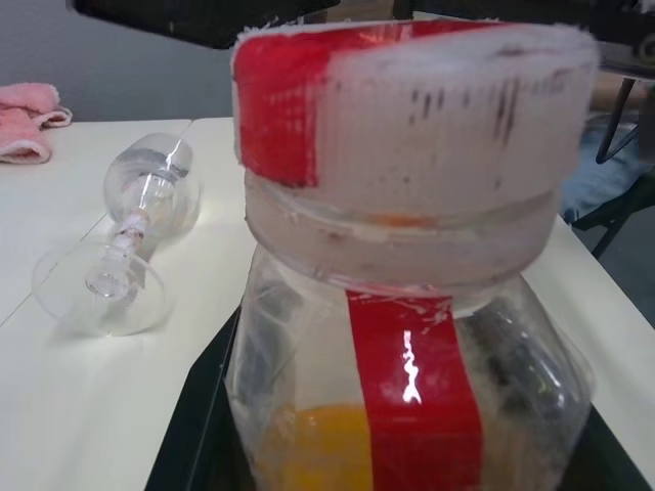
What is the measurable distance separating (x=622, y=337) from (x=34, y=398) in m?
0.36

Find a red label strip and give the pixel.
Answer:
(415,393)

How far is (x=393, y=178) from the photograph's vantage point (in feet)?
0.19

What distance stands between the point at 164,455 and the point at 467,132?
0.06 metres

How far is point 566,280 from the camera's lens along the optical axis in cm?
29.7

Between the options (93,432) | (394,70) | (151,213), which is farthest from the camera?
(151,213)

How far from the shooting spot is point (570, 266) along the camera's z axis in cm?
31.2

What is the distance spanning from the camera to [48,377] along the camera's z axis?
0.23 meters

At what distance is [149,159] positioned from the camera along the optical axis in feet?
1.04

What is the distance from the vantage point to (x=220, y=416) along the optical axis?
0.200ft

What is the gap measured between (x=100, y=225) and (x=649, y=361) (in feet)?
1.42

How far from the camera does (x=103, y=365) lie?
238 millimetres

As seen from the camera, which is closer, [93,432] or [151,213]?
[93,432]

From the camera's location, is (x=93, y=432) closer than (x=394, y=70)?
No

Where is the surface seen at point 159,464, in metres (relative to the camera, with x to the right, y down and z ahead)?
(-0.023, 0.029, 0.055)

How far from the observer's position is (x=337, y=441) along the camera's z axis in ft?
0.20

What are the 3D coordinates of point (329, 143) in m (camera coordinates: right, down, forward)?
(0.000, -0.015, 0.056)

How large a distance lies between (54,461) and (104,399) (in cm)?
3.5
